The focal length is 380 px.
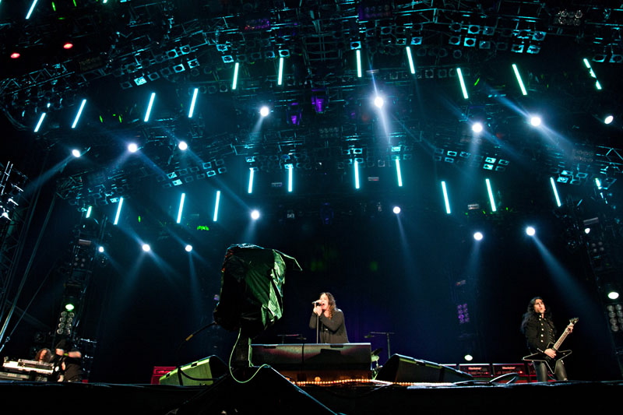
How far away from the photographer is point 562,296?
10414 millimetres

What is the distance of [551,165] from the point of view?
376 inches

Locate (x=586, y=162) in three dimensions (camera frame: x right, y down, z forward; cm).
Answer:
(669, -110, 912)

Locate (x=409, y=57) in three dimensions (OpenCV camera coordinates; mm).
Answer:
(2229, -3429, 8562)

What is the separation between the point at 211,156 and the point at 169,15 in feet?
12.2

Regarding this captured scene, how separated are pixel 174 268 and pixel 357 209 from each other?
6.31m

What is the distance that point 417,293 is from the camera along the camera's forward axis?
38.4 ft

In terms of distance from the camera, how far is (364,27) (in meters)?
7.47

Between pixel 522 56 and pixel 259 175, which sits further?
pixel 259 175

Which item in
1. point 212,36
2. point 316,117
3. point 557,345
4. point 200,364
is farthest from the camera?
point 316,117

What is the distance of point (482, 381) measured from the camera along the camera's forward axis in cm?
232

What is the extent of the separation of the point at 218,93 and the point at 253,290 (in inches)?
338

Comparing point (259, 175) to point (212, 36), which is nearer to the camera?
point (212, 36)

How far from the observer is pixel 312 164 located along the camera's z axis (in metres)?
10.8

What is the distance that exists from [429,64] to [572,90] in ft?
10.5

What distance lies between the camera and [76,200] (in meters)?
10.3

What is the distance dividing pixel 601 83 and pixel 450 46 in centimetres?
347

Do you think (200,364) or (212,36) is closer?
(200,364)

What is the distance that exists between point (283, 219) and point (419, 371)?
31.0 ft

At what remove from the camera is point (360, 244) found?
40.7 ft

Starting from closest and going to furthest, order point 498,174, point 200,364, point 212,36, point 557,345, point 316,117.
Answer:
1. point 200,364
2. point 557,345
3. point 212,36
4. point 316,117
5. point 498,174

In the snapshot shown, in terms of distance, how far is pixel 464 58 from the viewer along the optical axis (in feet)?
27.6

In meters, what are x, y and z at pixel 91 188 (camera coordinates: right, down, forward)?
(-6.01, -0.53, 10.25)
